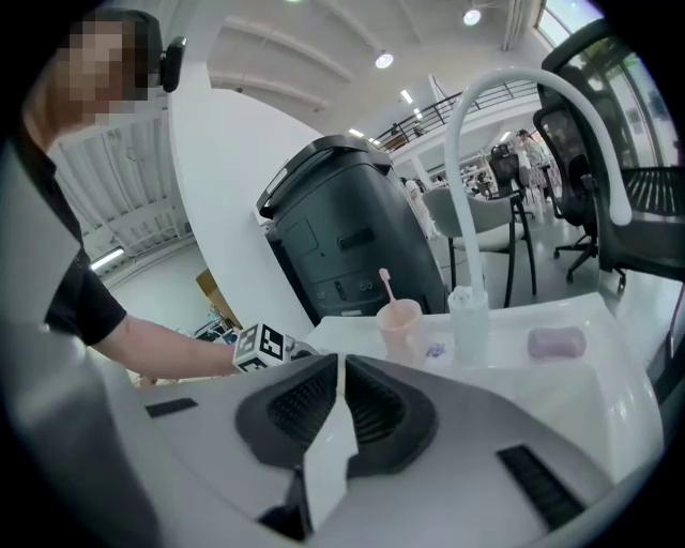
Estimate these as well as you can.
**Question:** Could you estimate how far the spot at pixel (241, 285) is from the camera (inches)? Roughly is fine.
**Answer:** 22 in

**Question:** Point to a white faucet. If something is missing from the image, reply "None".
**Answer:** (454, 163)

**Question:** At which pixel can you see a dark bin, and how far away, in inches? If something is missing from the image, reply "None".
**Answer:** (344, 236), 20 in

